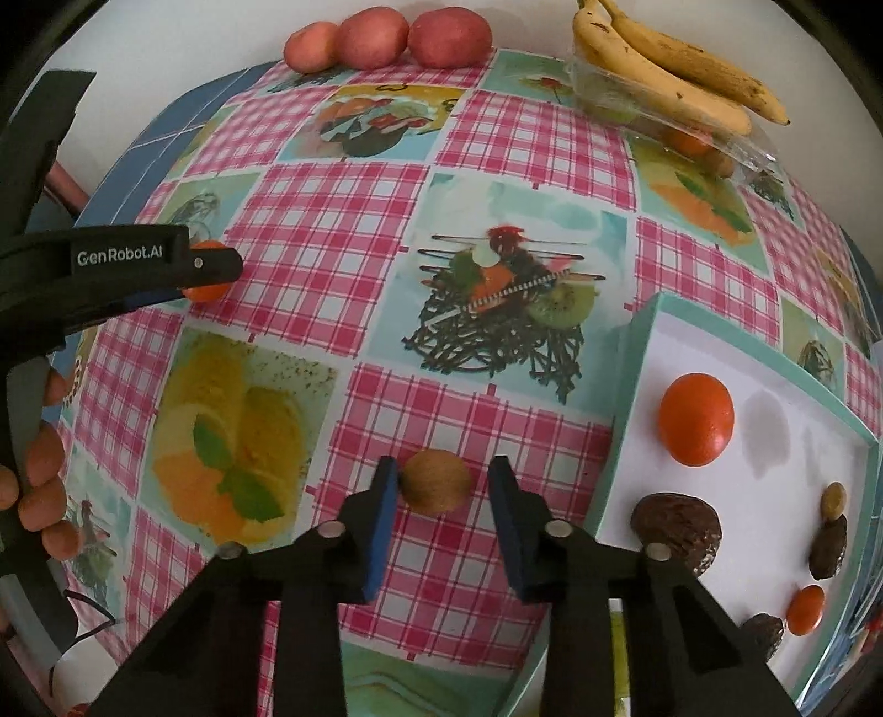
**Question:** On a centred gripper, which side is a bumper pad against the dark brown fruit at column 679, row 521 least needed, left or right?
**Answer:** Left

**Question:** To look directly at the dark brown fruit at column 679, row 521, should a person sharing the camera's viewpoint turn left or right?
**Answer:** Right

